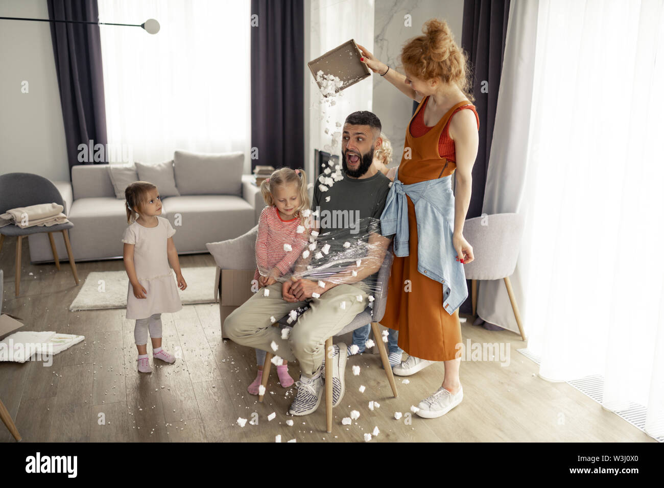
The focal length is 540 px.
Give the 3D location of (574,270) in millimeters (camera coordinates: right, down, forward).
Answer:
(1215, 132, 2699)

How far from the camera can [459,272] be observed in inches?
90.1

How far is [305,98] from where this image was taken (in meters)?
6.01

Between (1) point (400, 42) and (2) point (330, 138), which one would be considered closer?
(1) point (400, 42)

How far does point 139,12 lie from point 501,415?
5068 mm

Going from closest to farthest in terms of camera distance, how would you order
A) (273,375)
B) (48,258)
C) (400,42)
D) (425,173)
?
(425,173)
(273,375)
(400,42)
(48,258)

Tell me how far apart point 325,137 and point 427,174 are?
9.84 ft

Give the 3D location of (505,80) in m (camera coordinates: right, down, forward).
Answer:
(0.96, -0.91, 2.99)

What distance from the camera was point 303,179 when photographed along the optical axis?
8.00ft

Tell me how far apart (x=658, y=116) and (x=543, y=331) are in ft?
3.83

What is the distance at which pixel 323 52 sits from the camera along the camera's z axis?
5160 millimetres

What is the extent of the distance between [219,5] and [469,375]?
466cm

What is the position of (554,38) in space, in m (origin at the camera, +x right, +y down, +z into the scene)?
(1.15, -1.06, 2.77)

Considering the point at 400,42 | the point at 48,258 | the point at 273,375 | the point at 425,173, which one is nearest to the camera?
the point at 425,173

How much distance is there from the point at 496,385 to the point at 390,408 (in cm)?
57

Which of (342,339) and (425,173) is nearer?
(425,173)

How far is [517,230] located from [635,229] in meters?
0.72

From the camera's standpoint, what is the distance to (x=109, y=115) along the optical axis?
5488 millimetres

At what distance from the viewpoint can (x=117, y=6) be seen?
5.30 m

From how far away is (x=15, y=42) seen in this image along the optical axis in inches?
203

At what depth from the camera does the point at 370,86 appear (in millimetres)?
3957

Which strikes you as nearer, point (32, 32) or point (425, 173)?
point (425, 173)

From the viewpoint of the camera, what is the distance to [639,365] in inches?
95.8
